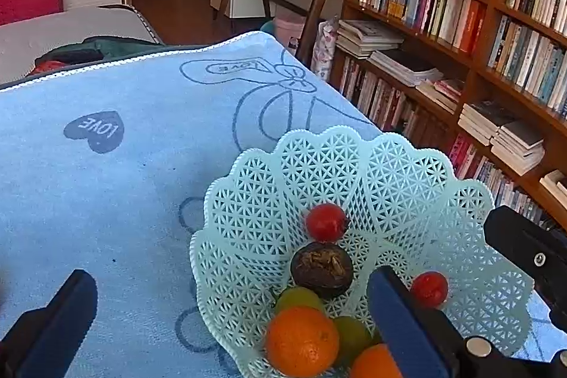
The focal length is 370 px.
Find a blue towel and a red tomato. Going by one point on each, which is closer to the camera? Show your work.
Blue towel: pixel (32, 181), depth ≈ 29.0 cm
Red tomato: pixel (326, 222), depth ≈ 24.4 cm
Comparison: 24.4 < 29.0
Answer: red tomato
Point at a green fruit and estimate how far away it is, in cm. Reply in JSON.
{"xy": [293, 297], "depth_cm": 19.6}
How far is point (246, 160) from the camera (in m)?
0.243
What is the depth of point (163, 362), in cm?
19.0
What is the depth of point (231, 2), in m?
2.622
